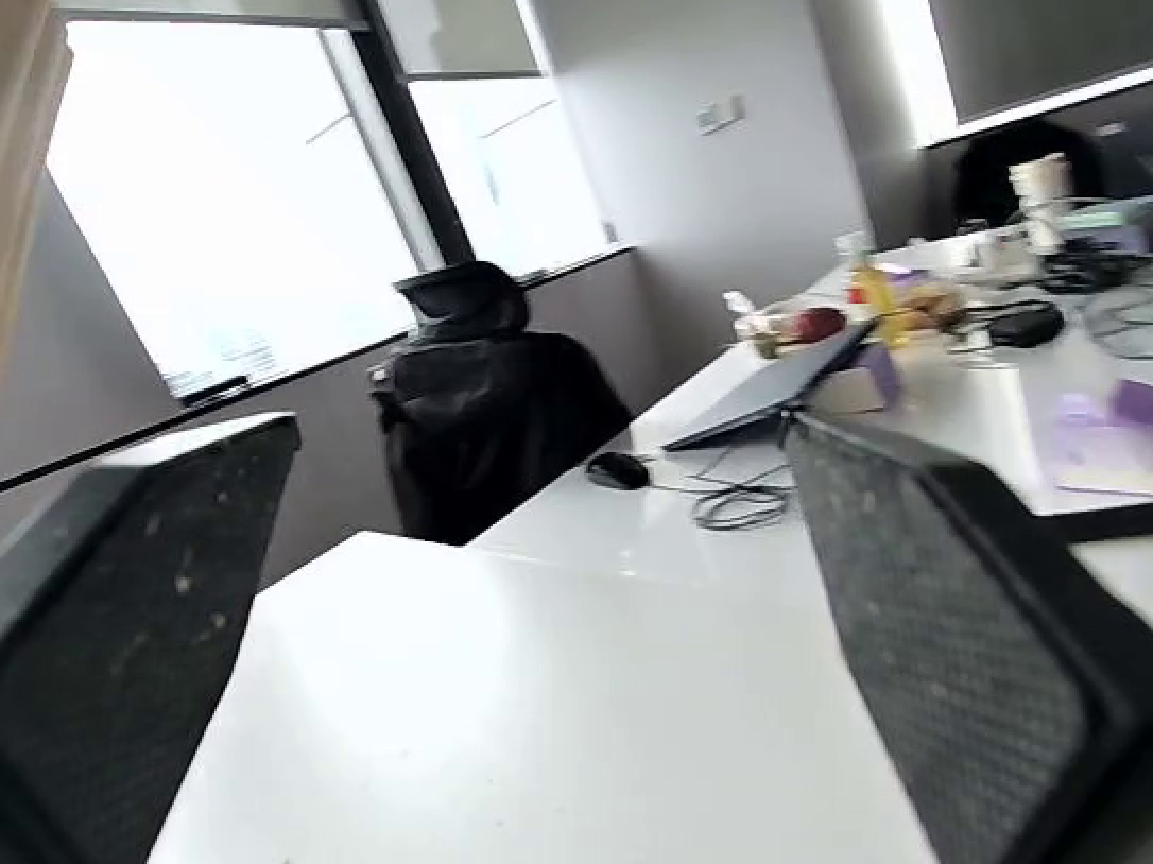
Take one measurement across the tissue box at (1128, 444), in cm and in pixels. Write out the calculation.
Actual span ≈ 9.8 cm
Edge pixels: (1125, 491), (1133, 381)
Span in pixels = √((1133 − 1125)² + (491 − 381)²) = 110 px
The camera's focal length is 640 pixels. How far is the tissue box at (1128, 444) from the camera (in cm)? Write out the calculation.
Depth = focal length × actual span ÷ span in pixels = 640 × 9.8 ÷ 110 = 57.0 cm
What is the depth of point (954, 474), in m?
0.07
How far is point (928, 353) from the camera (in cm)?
99.3
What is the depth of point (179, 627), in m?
0.07
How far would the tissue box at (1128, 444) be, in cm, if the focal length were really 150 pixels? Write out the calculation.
Depth = focal length × actual span ÷ span in pixels = 150 × 9.8 ÷ 110 = 13.4 cm
